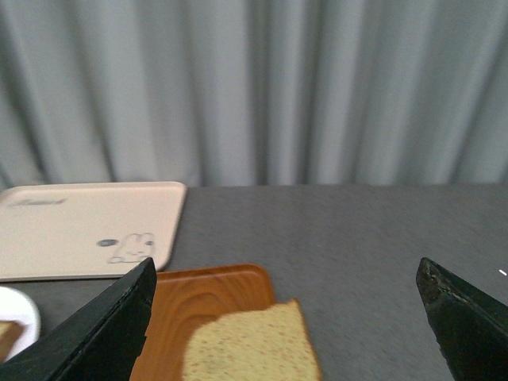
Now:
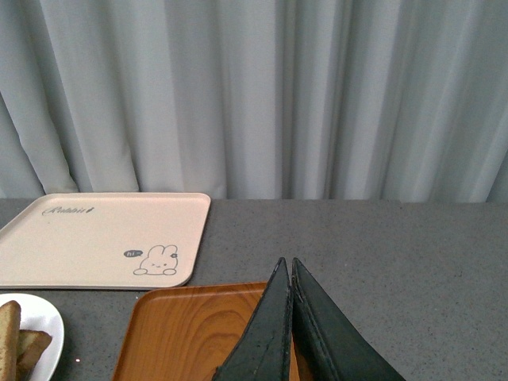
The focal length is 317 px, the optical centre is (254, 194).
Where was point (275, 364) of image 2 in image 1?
on the gripper
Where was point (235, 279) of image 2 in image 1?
[211, 263]
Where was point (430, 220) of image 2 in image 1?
[398, 201]
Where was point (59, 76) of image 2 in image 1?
[21, 62]
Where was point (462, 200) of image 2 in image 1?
[427, 182]
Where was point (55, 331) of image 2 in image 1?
[29, 321]
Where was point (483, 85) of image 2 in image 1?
[444, 72]
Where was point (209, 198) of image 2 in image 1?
[184, 186]
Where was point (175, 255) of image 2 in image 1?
[151, 242]
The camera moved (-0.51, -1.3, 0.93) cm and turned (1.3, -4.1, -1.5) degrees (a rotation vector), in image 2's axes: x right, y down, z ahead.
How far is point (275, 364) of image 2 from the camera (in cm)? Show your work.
Same point in image 1: it moves with the camera, so can't triangulate
Depth by eye ≈ 6.1 cm
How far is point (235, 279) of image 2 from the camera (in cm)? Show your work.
Same point in image 1: (211, 263)
Lens distortion: small
With the camera's turn undone = (211, 263) rotated by (-1.3, 4.1, 1.5) degrees = (232, 269)
Disparity in y = 269 - 279 = -10 px
Pixels from centre = 269 - 194 = 75 px
Depth = (focal length · move down - pixels from centre · move ahead) / disparity = (317 · (-1.3) - 75 · 0.93) / (-10) = (-412.1 - 69.75) / (-10) = -481.85 / (-10) = 48.2 cm
